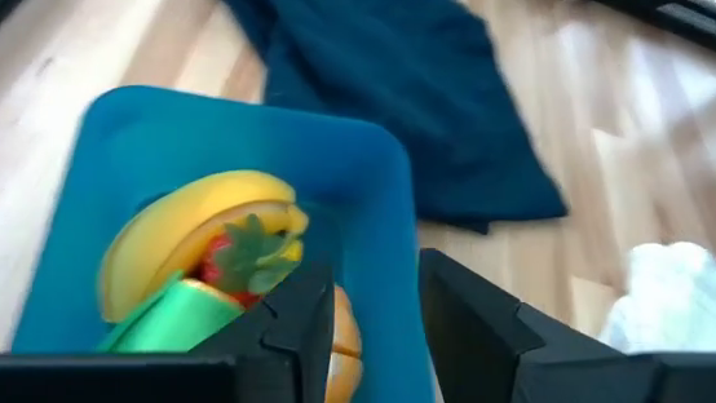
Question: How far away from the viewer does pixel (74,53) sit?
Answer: roughly 0.234m

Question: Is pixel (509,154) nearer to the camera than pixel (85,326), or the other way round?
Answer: pixel (85,326)

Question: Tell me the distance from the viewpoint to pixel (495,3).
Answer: roughly 0.407m

